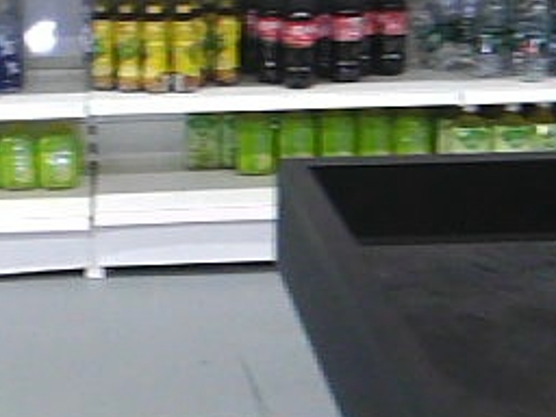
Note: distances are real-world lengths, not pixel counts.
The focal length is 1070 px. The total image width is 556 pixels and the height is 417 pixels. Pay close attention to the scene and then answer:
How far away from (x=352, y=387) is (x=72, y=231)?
6.144 ft

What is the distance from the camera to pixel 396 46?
266.9 cm

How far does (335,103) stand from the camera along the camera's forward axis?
8.340ft

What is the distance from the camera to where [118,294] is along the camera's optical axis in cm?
243.7

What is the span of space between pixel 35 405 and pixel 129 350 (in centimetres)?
26.4

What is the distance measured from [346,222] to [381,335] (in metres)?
0.318

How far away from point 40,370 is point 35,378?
4.0 centimetres

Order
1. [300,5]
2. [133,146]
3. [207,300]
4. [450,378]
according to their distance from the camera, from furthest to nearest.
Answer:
[133,146], [300,5], [207,300], [450,378]

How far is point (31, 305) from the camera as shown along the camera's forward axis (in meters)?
2.376

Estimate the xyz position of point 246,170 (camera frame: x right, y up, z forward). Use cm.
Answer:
(-8.2, 9.6, 273.5)

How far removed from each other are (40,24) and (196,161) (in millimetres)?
529

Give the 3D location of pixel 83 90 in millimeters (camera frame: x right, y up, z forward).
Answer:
(-476, 289, 2602)

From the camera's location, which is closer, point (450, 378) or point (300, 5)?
point (450, 378)

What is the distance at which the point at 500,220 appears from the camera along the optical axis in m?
0.967

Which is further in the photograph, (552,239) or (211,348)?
(211,348)

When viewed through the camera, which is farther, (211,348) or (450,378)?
(211,348)

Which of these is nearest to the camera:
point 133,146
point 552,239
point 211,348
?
point 552,239

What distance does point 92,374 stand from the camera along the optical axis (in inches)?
82.19

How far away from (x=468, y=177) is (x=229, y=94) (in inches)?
63.95

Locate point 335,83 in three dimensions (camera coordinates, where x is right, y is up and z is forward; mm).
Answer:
(136, 301, 2627)

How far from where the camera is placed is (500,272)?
890 millimetres

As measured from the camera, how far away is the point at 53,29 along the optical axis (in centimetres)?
272.1

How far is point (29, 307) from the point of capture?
236.4 cm
